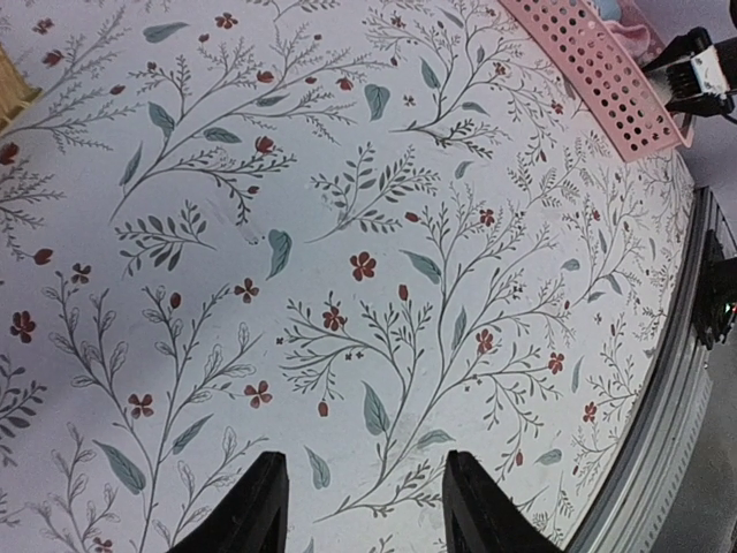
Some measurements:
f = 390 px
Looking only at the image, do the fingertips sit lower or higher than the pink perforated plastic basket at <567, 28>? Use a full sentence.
The fingertips are lower in the image.
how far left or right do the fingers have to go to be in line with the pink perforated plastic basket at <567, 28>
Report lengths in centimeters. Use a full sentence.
To line the gripper up with the pink perforated plastic basket at <567, 28>, it needs to move 21.0 centimeters to the right.
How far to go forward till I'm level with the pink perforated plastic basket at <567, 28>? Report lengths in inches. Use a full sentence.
The along-axis distance from the fingertips to the pink perforated plastic basket at <567, 28> works out to 13.3 inches.
